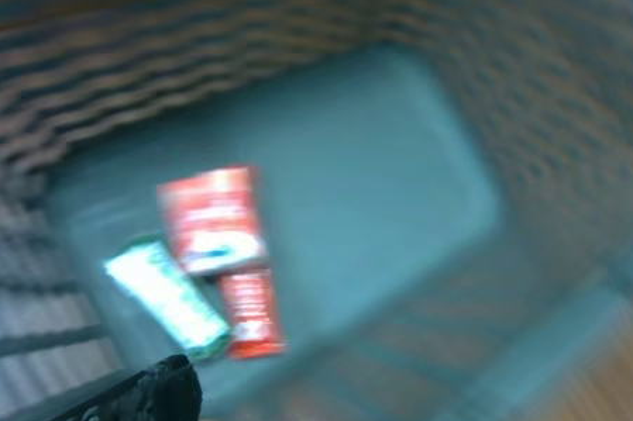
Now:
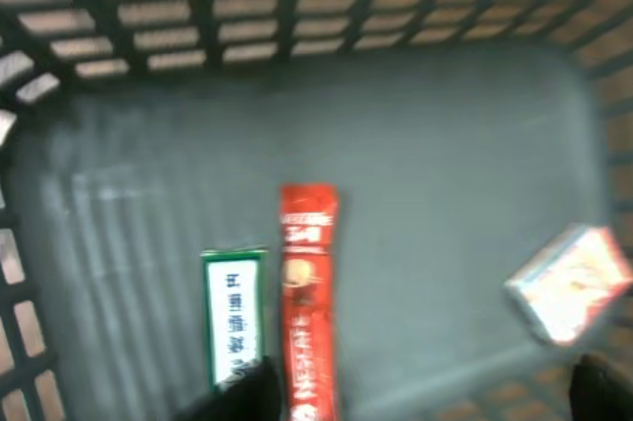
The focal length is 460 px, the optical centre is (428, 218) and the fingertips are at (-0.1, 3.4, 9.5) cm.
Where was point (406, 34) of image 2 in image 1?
[288, 61]
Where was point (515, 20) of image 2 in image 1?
[362, 33]
